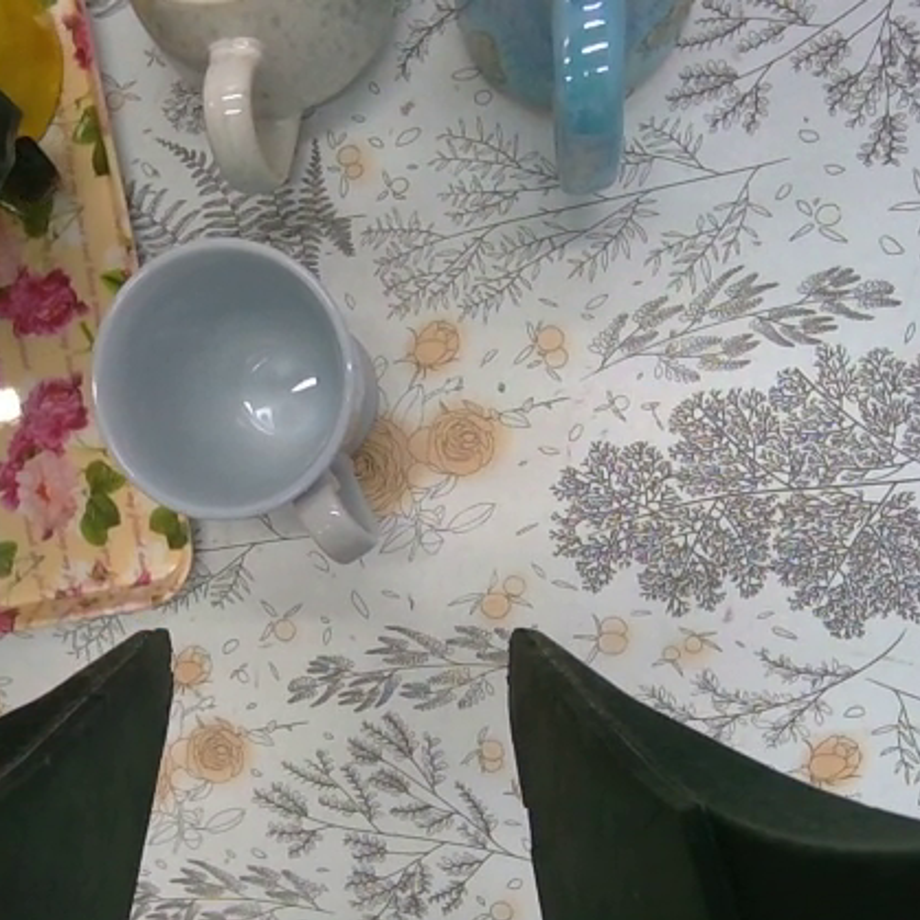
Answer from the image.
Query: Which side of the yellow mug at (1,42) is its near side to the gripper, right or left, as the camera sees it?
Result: right
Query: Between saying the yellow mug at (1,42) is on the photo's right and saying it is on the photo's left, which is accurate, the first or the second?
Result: the second
